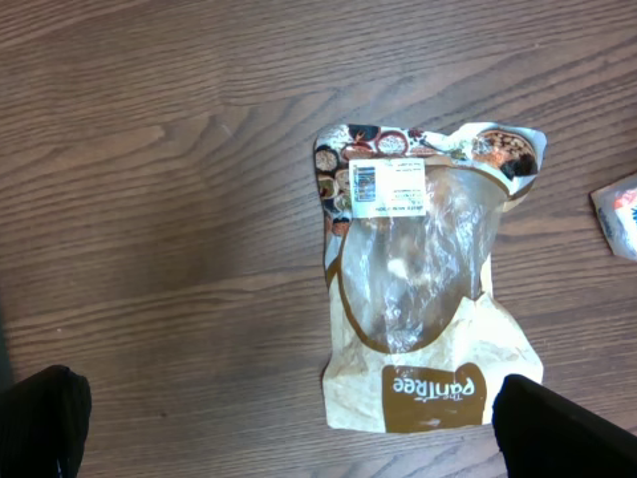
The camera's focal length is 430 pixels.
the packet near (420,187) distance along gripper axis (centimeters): 19.4
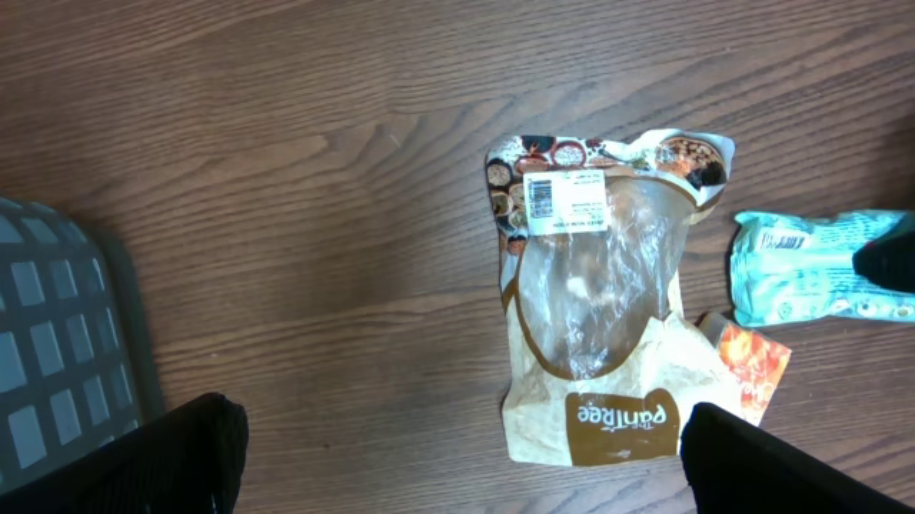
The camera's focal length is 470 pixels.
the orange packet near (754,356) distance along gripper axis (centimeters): 16.6
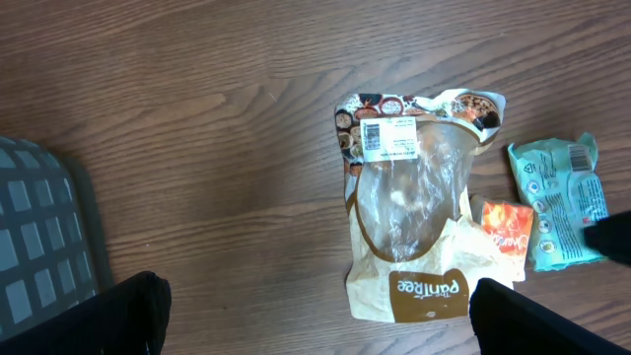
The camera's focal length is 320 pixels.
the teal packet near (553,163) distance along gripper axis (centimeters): 20.2
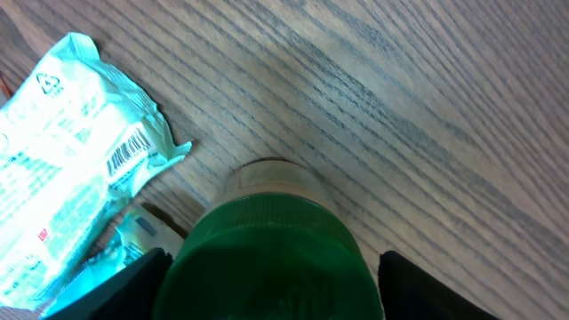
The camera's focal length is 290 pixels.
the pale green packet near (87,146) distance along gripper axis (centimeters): 5.2
